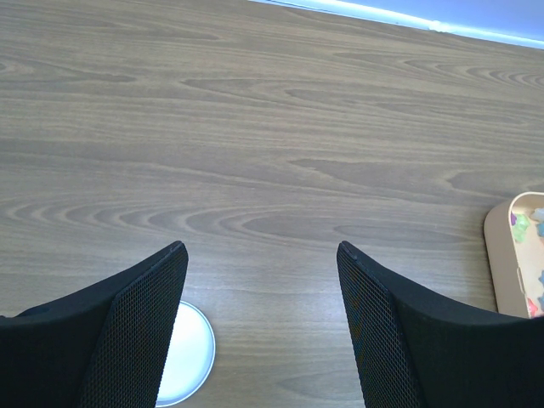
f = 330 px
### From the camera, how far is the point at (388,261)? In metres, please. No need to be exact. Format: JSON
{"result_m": 0.35}

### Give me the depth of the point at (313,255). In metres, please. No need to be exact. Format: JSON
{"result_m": 0.34}

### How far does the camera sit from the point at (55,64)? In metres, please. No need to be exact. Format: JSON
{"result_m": 0.37}

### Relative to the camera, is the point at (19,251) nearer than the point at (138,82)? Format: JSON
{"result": true}

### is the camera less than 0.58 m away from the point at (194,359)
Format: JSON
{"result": true}

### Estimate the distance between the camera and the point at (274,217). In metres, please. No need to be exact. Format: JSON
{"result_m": 0.34}

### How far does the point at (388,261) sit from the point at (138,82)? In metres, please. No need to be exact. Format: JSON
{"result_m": 0.34}

